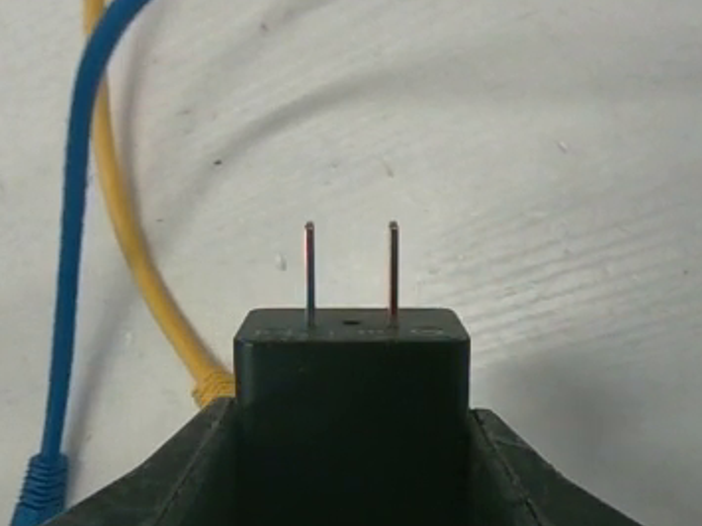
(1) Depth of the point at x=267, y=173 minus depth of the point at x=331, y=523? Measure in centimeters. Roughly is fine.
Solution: ~12 cm
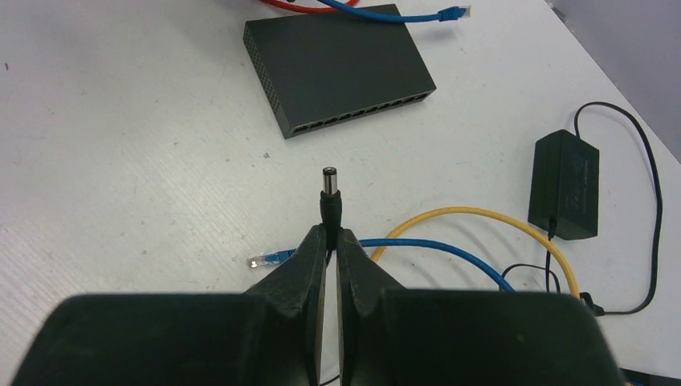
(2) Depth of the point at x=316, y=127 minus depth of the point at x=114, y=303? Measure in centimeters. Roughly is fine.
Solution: ~27 cm
